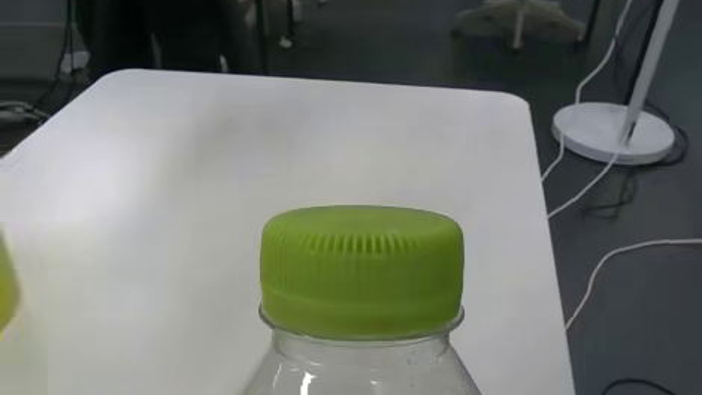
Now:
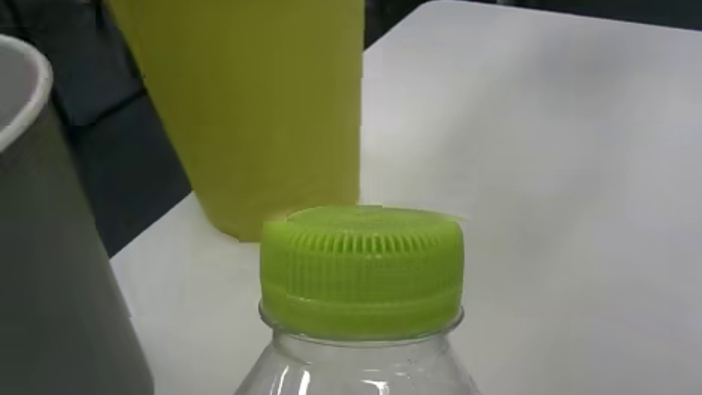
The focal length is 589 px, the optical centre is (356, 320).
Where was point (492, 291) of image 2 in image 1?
[179, 389]
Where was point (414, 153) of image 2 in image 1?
[89, 242]
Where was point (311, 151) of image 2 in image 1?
out of view
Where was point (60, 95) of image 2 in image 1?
out of view
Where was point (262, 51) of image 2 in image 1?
out of view
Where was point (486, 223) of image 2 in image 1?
[171, 310]
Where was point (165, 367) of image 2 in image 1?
out of view
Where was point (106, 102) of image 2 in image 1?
out of view
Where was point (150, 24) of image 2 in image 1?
out of view
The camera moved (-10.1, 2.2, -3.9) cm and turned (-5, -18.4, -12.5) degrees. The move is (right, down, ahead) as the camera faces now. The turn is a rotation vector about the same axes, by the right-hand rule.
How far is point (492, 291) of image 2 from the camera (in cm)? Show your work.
Same point in image 1: (179, 389)
Lens distortion: small
With the camera's turn undone = (179, 389) rotated by (5, 18.4, 12.5) degrees = (368, 318)
Shift in x = 368 - 492 = -124 px
Pixels from centre = 368 - 356 = 12 px
Depth = (focal length · move right - pixels from centre · move ahead) / shift = (589 · (-10.1) - 12 · (-3.9)) / (-124) = (-5948.9 - (-46.8)) / (-124) = -5902.1 / (-124) = 47.6 cm
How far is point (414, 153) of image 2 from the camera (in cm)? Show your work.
Same point in image 1: (89, 242)
Lens distortion: small
With the camera's turn undone = (89, 242) rotated by (5, 18.4, 12.5) degrees = (317, 164)
Shift in x = 317 - 414 = -97 px
Pixels from centre = 317 - 356 = -39 px
Depth = (focal length · move right - pixels from centre · move ahead) / shift = (589 · (-10.1) - (-39) · (-3.9)) / (-97) = (-5948.9 - 152.1) / (-97) = -6101 / (-97) = 62.9 cm
